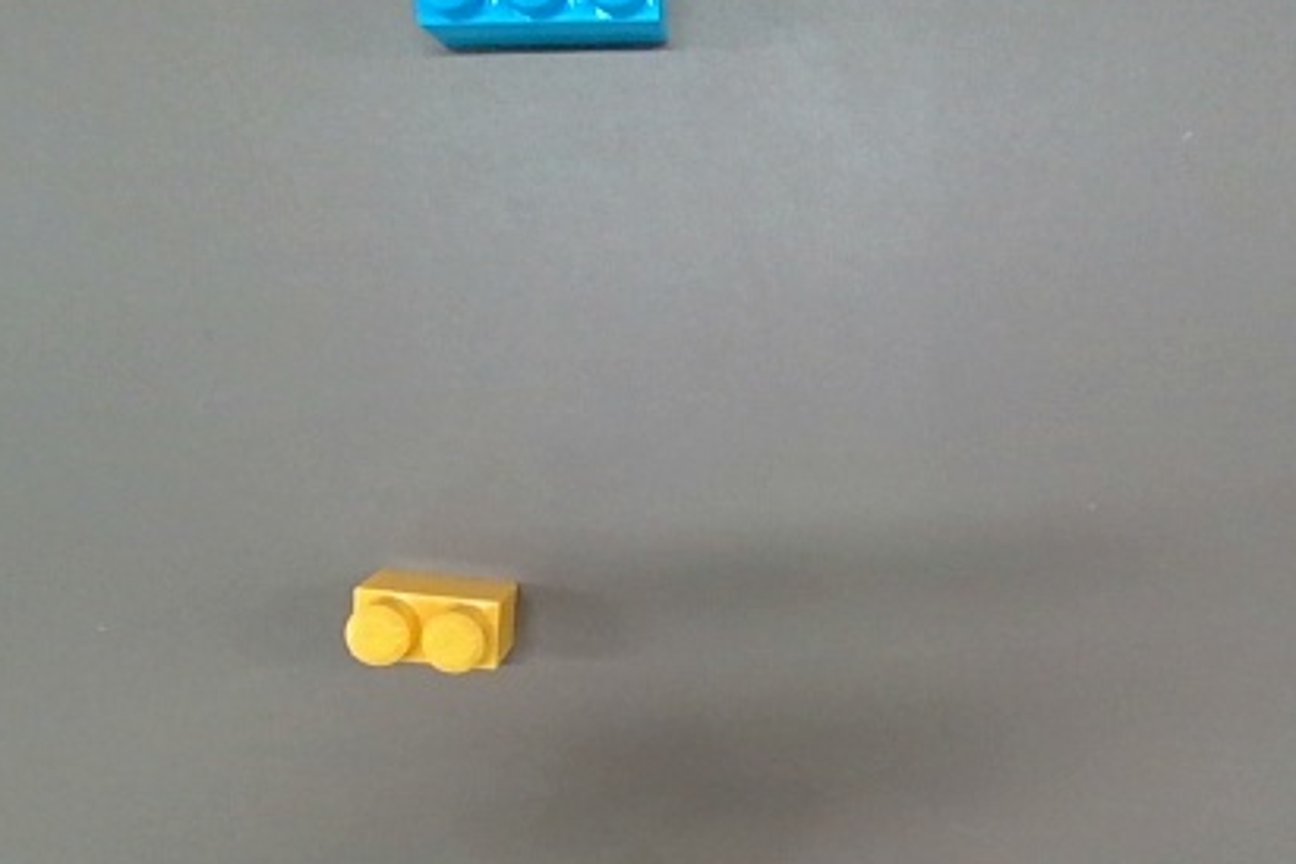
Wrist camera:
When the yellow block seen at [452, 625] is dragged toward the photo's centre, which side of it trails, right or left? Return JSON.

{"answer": "left"}

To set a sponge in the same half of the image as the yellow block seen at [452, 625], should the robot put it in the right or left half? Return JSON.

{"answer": "left"}

